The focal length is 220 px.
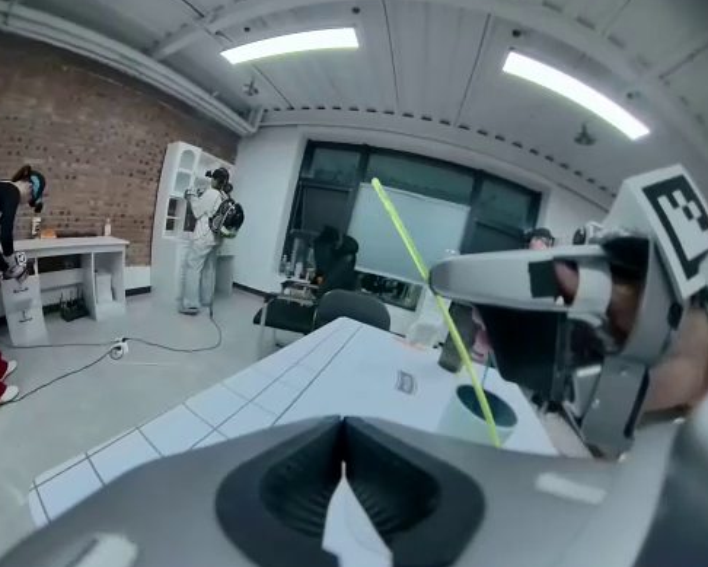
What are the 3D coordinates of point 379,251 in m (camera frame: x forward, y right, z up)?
(3.140, 0.366, 0.461)

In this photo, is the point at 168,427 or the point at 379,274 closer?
the point at 168,427

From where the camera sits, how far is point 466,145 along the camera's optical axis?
2408 millimetres

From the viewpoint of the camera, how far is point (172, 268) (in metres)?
2.082

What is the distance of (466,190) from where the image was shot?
2848mm

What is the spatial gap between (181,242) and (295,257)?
1.739 m

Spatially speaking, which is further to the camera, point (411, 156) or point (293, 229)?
point (293, 229)

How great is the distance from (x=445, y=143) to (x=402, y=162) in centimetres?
66.4

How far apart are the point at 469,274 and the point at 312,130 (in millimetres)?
3517

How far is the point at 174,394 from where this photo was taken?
38.73 inches

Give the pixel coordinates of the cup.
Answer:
(477, 408)

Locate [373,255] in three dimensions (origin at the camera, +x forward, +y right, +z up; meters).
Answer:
(3.165, 0.285, 0.401)

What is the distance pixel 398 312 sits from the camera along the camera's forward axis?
299.1 centimetres

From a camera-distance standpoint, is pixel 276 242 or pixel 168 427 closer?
pixel 168 427

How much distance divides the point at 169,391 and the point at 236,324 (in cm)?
118.0

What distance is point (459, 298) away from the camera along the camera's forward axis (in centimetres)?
13.5

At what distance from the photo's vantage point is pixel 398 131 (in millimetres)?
2547

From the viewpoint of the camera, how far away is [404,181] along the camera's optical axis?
9.853 feet
